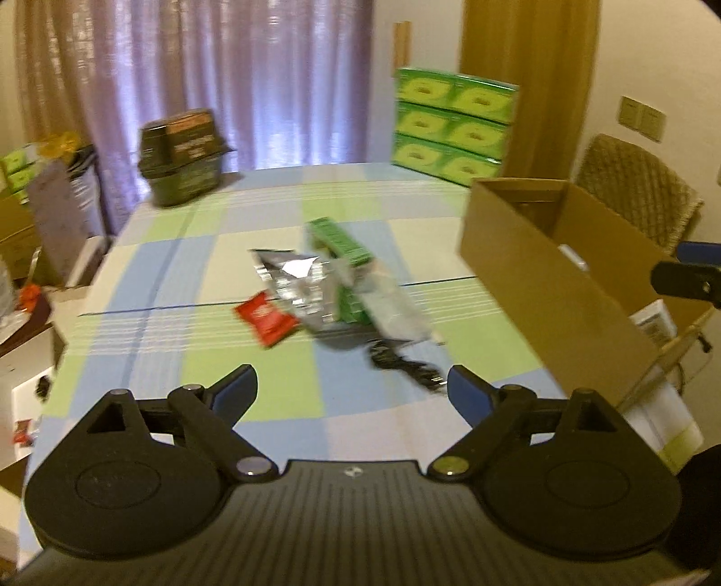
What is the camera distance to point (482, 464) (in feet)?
0.191

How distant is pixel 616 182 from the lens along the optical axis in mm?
695

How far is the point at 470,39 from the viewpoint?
0.612 m

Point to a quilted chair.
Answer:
(640, 189)

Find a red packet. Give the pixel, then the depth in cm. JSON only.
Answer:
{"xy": [265, 318], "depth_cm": 36.6}

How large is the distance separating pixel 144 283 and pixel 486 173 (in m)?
0.676

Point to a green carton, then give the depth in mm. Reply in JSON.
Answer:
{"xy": [339, 241], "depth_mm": 418}

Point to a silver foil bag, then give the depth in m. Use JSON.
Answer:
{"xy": [299, 282], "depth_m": 0.389}

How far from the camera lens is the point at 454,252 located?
510 mm

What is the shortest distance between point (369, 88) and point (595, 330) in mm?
1460

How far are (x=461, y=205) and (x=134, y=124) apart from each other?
1.442 m

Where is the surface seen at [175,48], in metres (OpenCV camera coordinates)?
(-0.761, -1.020, 1.009)

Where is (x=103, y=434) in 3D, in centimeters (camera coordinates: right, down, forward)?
(-5.8, 3.4, 5.7)

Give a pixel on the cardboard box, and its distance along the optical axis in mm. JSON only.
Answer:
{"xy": [536, 280], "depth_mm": 332}

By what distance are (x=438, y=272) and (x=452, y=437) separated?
24.9 centimetres

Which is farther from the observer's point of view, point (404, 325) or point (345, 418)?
point (404, 325)

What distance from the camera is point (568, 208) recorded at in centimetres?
47.8

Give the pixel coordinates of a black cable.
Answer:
[406, 363]

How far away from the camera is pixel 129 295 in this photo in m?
0.405

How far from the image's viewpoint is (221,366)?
331 mm

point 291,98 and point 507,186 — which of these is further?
point 291,98

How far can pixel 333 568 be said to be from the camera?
0.035m

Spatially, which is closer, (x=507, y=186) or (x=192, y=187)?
(x=507, y=186)
